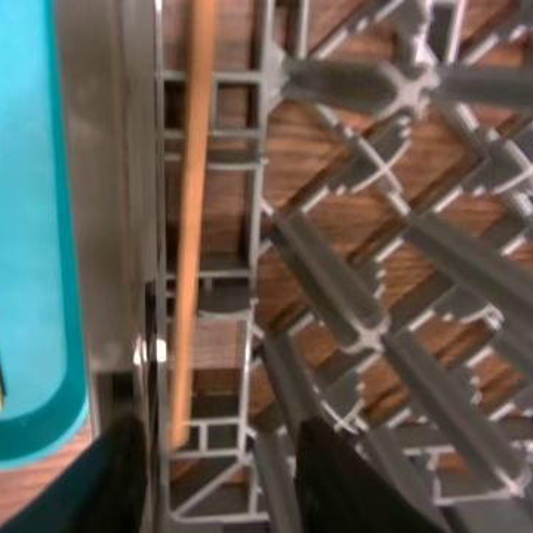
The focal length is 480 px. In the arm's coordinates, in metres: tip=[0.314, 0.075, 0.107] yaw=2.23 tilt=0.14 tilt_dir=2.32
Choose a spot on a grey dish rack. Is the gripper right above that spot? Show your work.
Grey dish rack: at (418, 222)
Spot straight below the gripper: (188, 273)
Gap right in the picture ≈ 0.085 m
Gap up in the picture ≈ 0.014 m
Picture right, in the arm's axes = (cos(yaw), sin(yaw)) = (cos(2.23), sin(2.23)) = (-0.612, 0.790)
Picture up, in the arm's axes = (-sin(yaw), cos(yaw)) = (-0.790, -0.612)
Move = gap right * picture right + gap up * picture up = 0.085 * (-0.612, 0.790) + 0.014 * (-0.790, -0.612) = (-0.063, 0.059) m
Target = tip + move = (0.314, 0.075) + (-0.063, 0.059) = (0.251, 0.134) m
Length of the move = sqrt((-0.063)^2 + 0.059^2) = 0.086 m
Lined up (within 0.02 m)? 0.086 >= 0.02, so no
